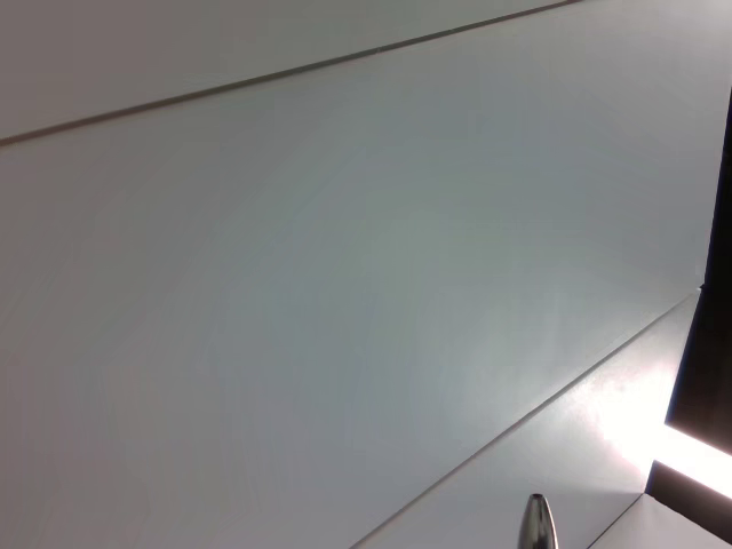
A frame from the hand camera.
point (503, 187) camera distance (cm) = 58
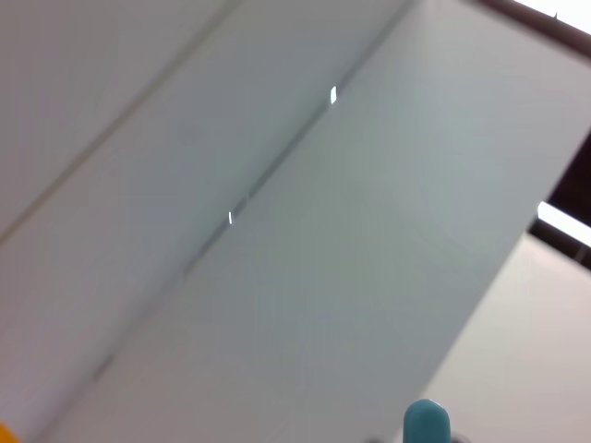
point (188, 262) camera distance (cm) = 91
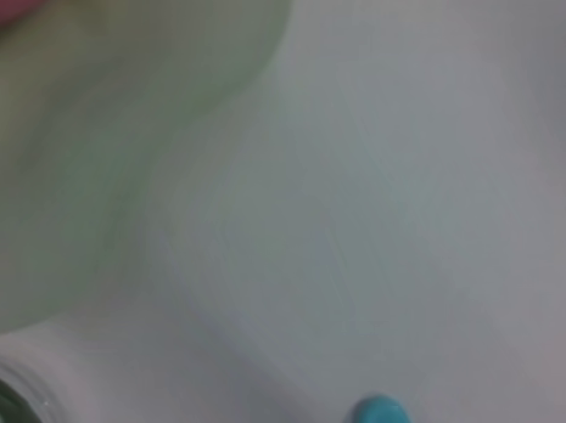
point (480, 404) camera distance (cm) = 21
